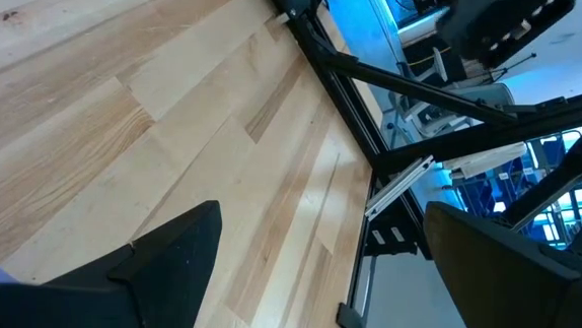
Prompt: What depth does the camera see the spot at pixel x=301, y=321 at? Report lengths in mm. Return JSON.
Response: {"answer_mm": 343}

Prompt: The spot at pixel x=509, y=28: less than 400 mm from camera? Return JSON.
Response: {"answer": true}

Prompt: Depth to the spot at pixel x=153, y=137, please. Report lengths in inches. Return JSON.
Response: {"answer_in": 10.2}

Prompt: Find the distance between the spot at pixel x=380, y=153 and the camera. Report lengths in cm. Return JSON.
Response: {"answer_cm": 59.1}

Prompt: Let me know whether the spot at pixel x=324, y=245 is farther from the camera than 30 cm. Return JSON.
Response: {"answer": true}

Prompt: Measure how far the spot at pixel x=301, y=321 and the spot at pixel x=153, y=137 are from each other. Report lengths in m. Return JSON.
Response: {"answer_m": 0.235}

